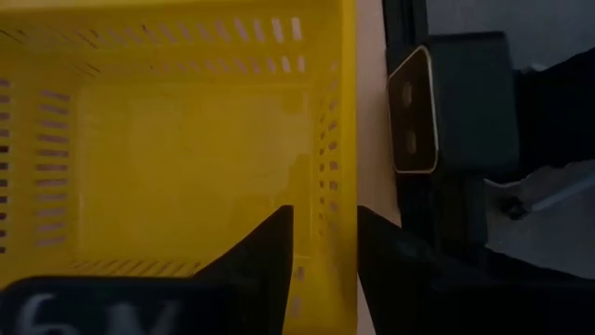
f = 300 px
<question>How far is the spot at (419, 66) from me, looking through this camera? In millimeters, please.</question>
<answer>Depth: 96 mm.</answer>
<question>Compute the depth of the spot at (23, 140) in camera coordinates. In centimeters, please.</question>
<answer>About 13.0 cm.</answer>
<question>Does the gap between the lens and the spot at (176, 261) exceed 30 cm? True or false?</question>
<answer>False.</answer>
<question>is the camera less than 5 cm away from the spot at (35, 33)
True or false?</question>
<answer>False.</answer>
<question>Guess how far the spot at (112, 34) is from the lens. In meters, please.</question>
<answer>Depth: 0.116 m.</answer>
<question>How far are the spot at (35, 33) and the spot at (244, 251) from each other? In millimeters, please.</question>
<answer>I'd say 125 mm.</answer>
